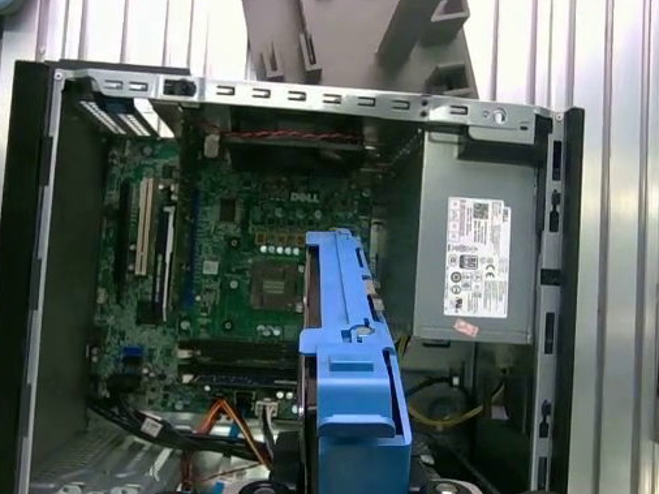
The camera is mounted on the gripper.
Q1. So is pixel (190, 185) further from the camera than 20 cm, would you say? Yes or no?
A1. yes

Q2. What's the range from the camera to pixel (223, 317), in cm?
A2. about 46.3 cm

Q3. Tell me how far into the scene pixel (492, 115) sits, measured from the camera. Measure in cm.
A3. about 33.6 cm

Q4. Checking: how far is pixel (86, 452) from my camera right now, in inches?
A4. about 15.2 in

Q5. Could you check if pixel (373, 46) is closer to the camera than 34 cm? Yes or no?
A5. no

